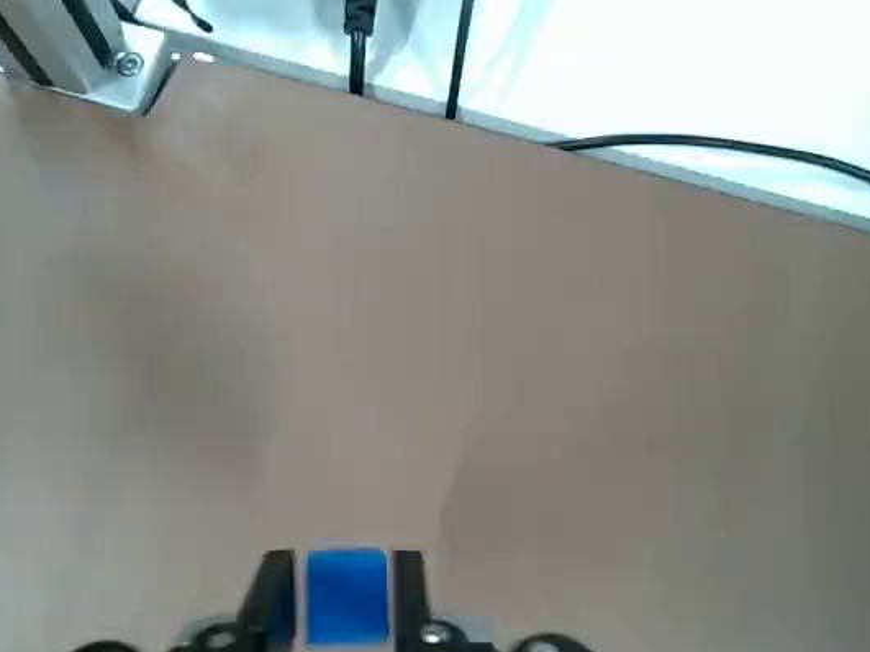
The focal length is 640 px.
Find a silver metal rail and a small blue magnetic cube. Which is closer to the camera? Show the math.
Silver metal rail: at (54, 35), depth ≈ 23.3 cm
Small blue magnetic cube: at (344, 593), depth ≈ 14.6 cm
Compare the depths: 14.6 < 23.3
Closer to the camera: small blue magnetic cube
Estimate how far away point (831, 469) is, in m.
0.244
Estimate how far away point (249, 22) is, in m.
0.287
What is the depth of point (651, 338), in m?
0.252
